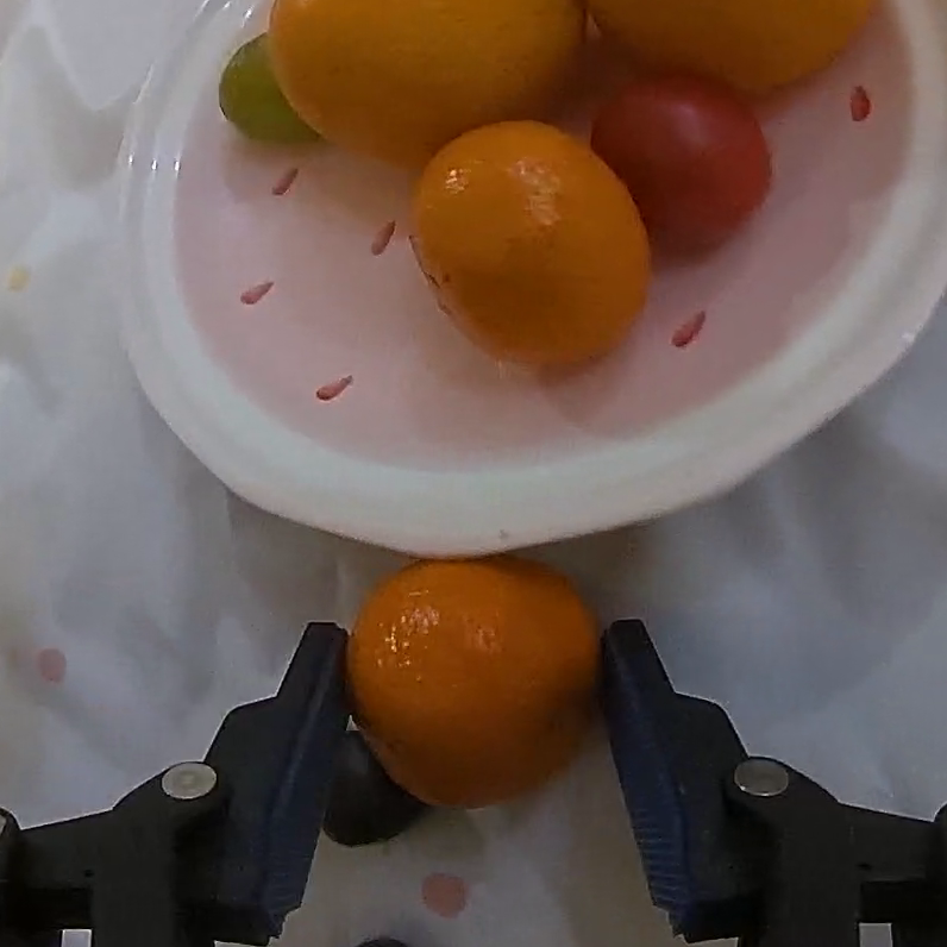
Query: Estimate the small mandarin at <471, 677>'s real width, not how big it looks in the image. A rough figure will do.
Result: 4 cm.
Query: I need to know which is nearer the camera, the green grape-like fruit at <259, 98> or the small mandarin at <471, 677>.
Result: The small mandarin.
